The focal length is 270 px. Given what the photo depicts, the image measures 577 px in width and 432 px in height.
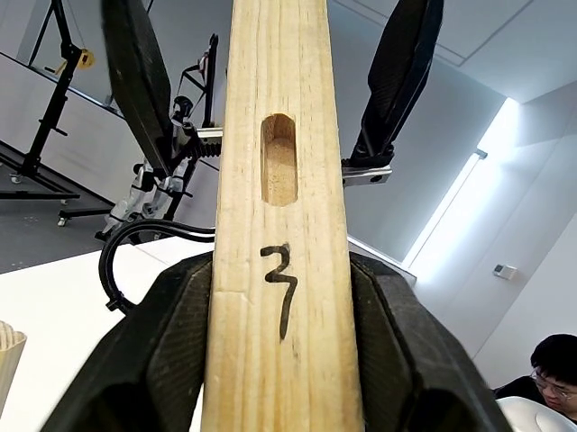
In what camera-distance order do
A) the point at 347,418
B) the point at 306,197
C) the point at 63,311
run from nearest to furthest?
the point at 347,418 → the point at 306,197 → the point at 63,311

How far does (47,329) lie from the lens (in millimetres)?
449

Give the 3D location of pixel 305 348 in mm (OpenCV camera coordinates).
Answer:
(4, 29, 70)

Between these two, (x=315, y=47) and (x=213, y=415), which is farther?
(x=315, y=47)

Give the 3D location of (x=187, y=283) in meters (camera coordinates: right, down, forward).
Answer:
(-0.025, 0.012, 0.067)

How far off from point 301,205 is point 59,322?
58.1 cm

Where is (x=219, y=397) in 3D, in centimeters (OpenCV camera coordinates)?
(-1.7, 3.9, 6.7)

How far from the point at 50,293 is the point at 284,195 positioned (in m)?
0.633

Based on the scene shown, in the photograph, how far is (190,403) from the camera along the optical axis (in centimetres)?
6.6

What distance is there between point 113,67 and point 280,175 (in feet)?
0.221

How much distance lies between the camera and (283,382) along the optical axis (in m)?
0.068

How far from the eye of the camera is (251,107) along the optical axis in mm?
99

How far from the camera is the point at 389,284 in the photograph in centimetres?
6.8

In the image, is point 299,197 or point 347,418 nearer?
point 347,418

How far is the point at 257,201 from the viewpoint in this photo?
0.085m

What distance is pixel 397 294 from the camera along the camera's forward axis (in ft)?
0.212

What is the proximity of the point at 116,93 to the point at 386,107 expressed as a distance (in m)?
0.106

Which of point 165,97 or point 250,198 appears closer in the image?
point 250,198

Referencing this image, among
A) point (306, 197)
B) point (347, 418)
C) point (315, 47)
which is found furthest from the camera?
point (315, 47)

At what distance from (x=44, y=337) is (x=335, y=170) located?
56.3 centimetres

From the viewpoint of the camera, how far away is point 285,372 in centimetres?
6.8

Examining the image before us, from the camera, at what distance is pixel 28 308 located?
0.466 metres

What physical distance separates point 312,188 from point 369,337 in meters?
0.046
